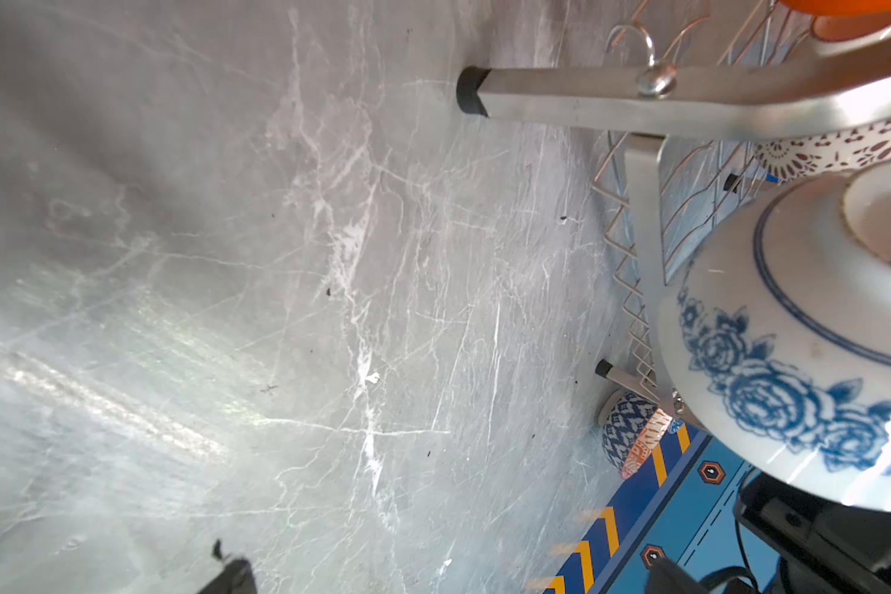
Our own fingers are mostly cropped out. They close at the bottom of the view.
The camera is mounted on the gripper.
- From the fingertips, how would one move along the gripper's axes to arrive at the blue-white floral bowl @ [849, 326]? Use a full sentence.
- The move is 10.7 cm right, 4.5 cm up and 3.7 cm forward.
